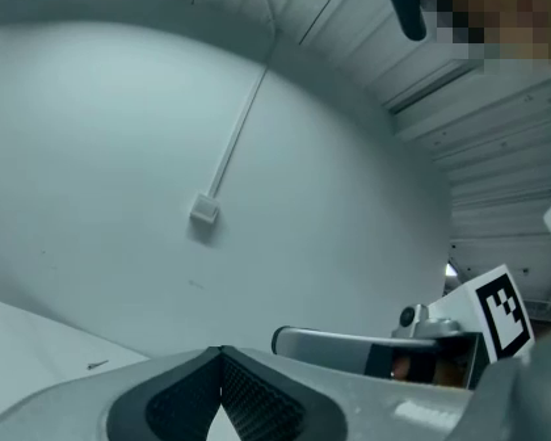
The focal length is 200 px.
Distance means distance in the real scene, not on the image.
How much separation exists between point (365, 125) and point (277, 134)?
2.232 ft

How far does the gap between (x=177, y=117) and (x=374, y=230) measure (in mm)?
1112

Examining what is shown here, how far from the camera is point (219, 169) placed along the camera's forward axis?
74.6 cm

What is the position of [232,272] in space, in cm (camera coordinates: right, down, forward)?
(-15.5, 19.3, 70.9)

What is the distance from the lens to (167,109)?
2.263 ft

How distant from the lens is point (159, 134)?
0.66m

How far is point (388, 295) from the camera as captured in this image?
3.683 feet

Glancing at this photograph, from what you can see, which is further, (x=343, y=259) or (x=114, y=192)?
(x=343, y=259)

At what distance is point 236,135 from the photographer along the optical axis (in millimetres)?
802

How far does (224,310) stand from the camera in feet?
2.20

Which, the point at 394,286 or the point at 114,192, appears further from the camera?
the point at 394,286

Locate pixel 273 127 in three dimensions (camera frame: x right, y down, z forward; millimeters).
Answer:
(3, -421, 894)

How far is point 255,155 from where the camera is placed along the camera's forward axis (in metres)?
0.83

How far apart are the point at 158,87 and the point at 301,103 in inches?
27.02

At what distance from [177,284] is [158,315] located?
0.451 feet

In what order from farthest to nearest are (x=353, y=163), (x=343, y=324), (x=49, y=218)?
(x=353, y=163)
(x=343, y=324)
(x=49, y=218)

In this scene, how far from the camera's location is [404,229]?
1.27m

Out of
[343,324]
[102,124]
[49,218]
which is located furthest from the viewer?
[343,324]

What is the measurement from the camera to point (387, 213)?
1.19m

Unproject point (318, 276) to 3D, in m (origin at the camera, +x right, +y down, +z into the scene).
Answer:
(0.197, 0.245, 0.884)

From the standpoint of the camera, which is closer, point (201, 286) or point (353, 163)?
point (201, 286)

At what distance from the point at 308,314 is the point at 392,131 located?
1383 millimetres

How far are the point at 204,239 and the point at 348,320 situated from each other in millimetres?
822
